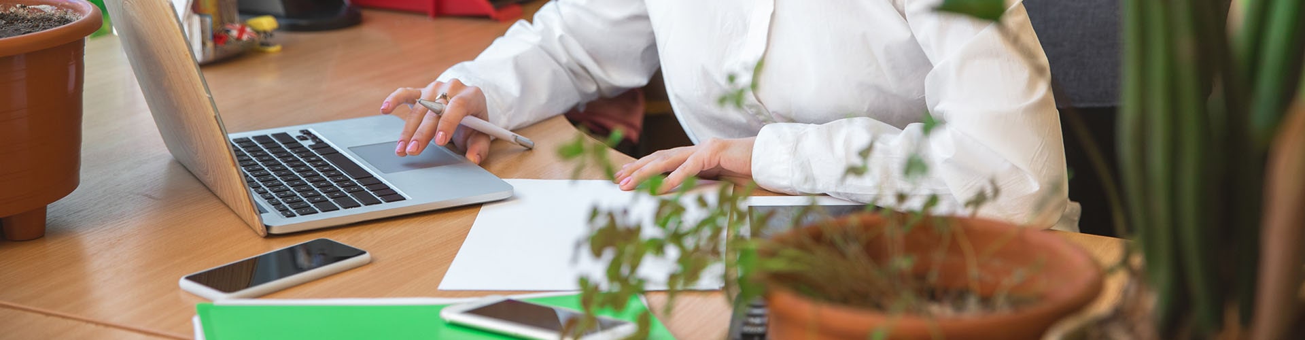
**Who is nearer to the camera, the white pen at (482, 126) or the white sheet of paper at (552, 239)?
a: the white pen
b: the white sheet of paper**
b

**In the real world, how long is the white device on desk at (276, 270)?
a: 0.21 m
b: 0.14 m**
b

**What's the minimum gripper opening that fits around the white pen at (482, 126)?**
0.01 m

**What would the laptop trackpad at (402, 164) measure tip to tip?
a: 0.17 m
b: 0.10 m**
b

